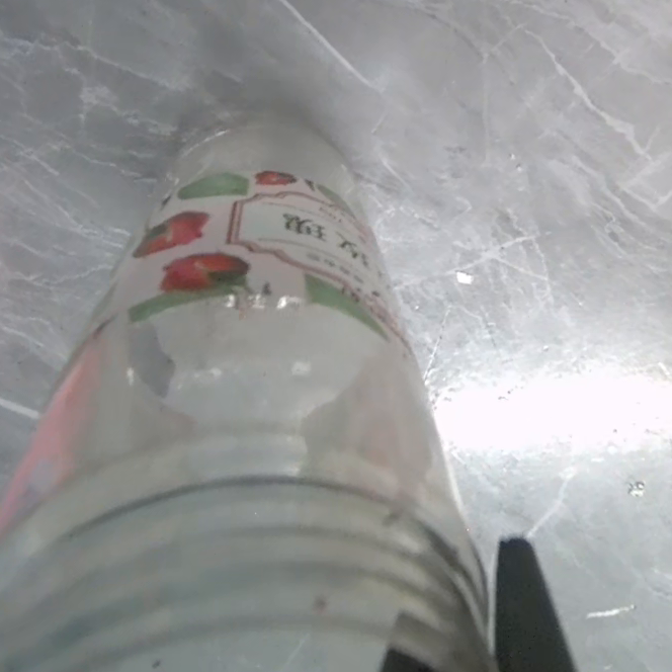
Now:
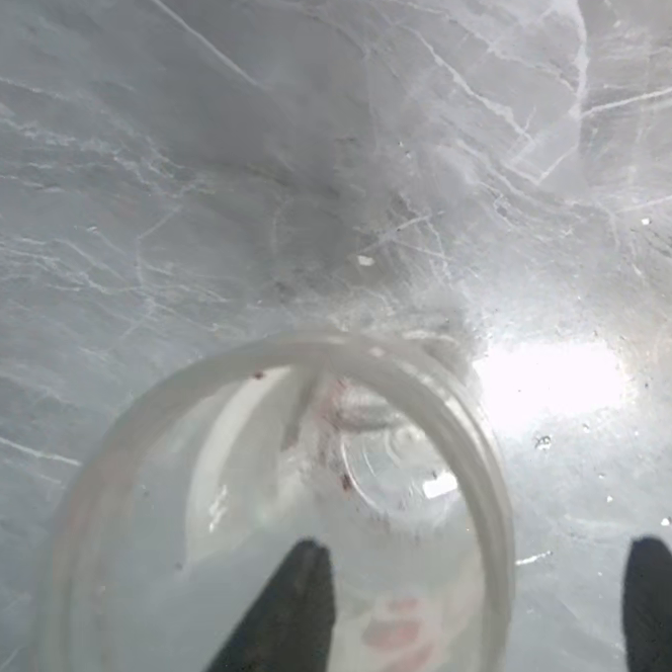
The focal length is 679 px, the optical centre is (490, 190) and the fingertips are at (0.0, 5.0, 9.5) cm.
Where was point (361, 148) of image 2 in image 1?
[470, 158]
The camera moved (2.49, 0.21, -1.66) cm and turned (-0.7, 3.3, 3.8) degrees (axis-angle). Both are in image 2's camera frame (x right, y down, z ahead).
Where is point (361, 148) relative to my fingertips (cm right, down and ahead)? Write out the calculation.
In image 1: (470, 158)
Lens distortion: small
Without the rotation = (470, 158) rotated by (0.7, -3.3, -3.8) degrees = (428, 152)
Parallax in x = 428 - 361 = 67 px
Pixels from centre = 428 - 490 = -62 px
Depth = (focal length × move right - pixels from centre × move ahead) / parallax = (679 × 2.49 - (-62) × (-1.66)) / 67 = (1690.71 - 102.92) / 67 = 1587.79 / 67 = 23.7 cm
Right of the camera = (x - centre x) × depth / focal length = (361 - 490) × 23.7 / 679 = -4.5 cm
Down from the camera = (y - centre y) × depth / focal length = (148 - 190) × 23.7 / 679 = -1.5 cm
Offset = (right, down, depth) - fingertips = (-4.5, -1.5, 23.7) - (0.0, 5.0, 9.5) = (-4.5, -6.5, 14.2) cm
Between the fingers? no
